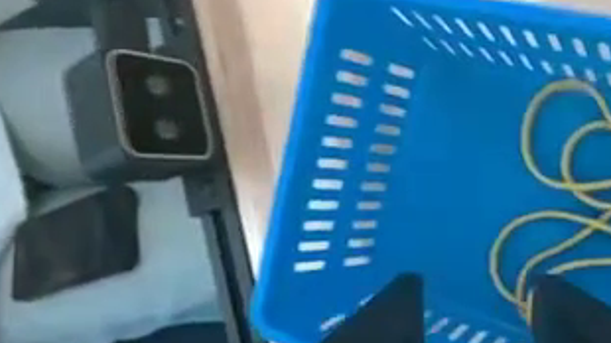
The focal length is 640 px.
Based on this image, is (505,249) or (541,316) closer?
(541,316)

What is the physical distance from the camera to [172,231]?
0.539m

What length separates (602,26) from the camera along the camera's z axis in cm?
14.8

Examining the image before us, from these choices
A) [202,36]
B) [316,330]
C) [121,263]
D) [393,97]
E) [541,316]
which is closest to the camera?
[541,316]

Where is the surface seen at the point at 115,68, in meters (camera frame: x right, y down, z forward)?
(-0.068, -0.038, 0.251)

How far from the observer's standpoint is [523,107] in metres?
0.211

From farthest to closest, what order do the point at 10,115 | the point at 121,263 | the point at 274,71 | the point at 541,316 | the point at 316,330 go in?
the point at 10,115 → the point at 121,263 → the point at 274,71 → the point at 316,330 → the point at 541,316

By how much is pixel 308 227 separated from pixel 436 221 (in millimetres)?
49

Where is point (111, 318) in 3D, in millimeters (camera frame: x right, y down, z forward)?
(-174, 135, 623)

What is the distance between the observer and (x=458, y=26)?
0.604 ft

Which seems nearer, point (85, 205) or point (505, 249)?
point (505, 249)

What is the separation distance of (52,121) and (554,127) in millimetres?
542

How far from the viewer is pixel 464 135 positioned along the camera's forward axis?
0.223m

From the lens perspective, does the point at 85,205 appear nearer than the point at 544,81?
No

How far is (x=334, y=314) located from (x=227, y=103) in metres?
0.113

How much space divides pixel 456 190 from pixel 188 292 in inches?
15.55

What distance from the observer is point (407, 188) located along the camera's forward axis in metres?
0.235

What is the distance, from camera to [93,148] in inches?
9.91

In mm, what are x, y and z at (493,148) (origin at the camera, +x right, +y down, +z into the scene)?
(66, -8, 217)

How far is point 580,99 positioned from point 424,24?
58 mm

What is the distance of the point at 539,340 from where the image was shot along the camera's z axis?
0.094m

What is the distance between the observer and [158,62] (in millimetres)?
268

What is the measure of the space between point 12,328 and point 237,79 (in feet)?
1.604
